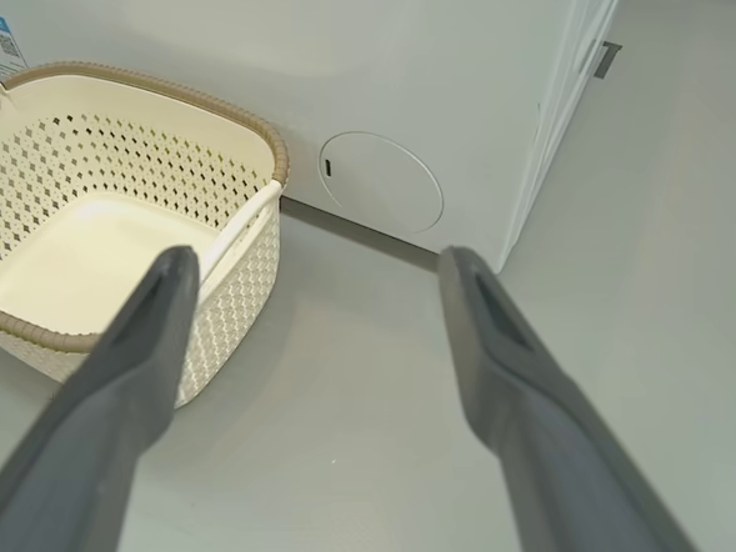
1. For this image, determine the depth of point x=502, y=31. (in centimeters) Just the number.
37.3
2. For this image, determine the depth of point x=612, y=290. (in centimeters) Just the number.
56.4
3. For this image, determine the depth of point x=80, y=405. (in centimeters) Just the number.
7.6
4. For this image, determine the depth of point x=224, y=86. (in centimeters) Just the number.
50.2
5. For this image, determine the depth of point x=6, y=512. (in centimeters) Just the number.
6.2
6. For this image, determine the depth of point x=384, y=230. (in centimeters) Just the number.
55.2
